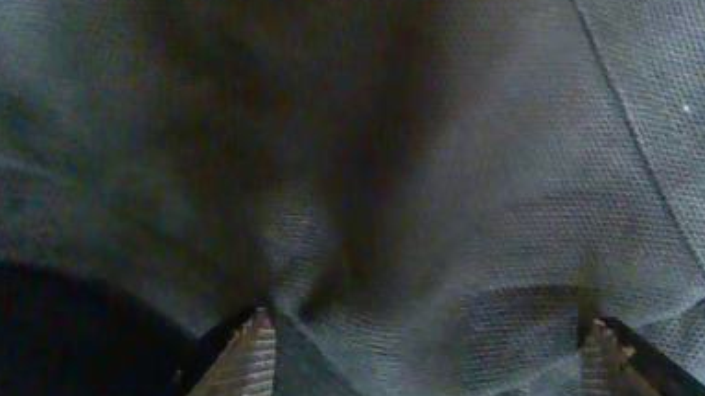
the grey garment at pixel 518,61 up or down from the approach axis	Up.
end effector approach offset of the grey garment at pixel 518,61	1.3 cm.
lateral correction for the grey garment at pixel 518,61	Right.
